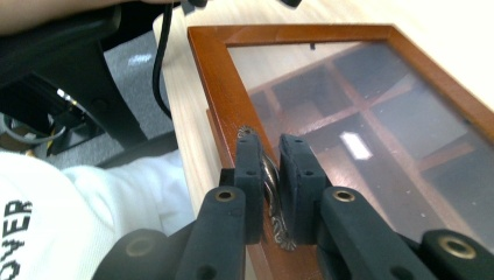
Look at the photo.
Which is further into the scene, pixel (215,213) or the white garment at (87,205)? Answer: the white garment at (87,205)
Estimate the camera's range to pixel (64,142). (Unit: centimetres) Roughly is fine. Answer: 144cm
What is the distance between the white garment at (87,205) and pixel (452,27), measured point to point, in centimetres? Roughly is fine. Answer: 48cm
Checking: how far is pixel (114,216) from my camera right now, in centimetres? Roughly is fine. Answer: 30cm
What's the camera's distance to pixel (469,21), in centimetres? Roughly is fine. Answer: 29cm
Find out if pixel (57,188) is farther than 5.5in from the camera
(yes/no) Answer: yes
